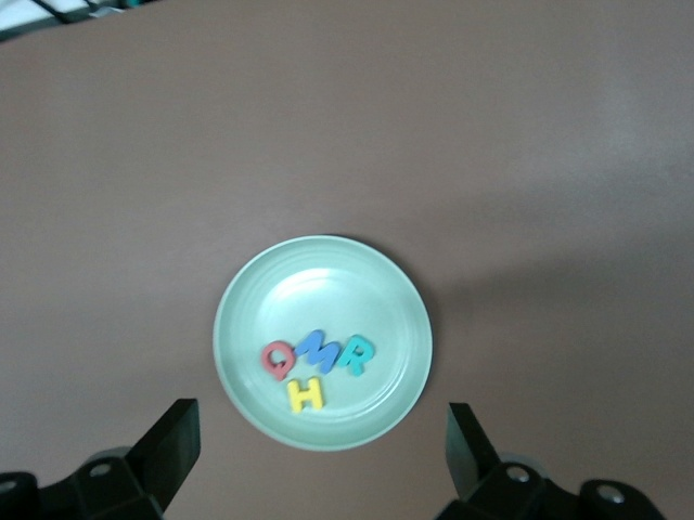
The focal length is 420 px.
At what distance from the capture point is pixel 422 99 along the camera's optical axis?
382mm

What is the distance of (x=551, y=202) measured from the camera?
379 millimetres

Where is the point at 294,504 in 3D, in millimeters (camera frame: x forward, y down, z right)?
(424, 244, -57)

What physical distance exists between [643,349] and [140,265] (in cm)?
48.6

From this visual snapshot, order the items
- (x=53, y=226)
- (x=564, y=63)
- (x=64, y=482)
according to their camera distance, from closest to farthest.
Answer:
(x=64, y=482)
(x=564, y=63)
(x=53, y=226)

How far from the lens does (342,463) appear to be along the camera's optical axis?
416 millimetres

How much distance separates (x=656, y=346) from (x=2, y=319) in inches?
25.48

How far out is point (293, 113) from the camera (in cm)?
39.4

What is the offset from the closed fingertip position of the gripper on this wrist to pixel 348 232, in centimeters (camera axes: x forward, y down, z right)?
(23.3, -9.3, 0.9)

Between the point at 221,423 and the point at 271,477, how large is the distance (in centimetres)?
7.5

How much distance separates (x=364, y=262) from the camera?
1.254 ft

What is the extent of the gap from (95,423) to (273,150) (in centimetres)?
33.9

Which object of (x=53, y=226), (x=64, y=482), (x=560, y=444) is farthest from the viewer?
(x=53, y=226)

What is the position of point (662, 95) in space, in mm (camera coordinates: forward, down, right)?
(364, -147, 272)

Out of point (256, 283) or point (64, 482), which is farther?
point (256, 283)

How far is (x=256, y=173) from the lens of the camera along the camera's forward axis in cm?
40.1

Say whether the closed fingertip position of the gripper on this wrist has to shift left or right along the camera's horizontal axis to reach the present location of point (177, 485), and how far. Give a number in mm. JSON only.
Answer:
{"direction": "left", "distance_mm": 45}

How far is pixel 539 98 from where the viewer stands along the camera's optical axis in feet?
1.224

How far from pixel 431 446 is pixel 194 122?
38.8 centimetres

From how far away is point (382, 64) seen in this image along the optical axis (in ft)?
1.258

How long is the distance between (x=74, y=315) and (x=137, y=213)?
0.127 m

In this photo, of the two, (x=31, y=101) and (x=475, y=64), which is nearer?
(x=475, y=64)

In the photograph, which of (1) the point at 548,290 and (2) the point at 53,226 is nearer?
(1) the point at 548,290

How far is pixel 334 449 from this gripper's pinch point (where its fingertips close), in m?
0.247

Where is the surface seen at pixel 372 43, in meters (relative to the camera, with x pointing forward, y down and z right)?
(0.383, -0.202, 0.020)

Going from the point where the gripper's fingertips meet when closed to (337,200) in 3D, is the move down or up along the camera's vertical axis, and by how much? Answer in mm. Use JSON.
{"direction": "up", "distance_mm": 122}

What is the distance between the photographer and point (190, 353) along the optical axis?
0.422m
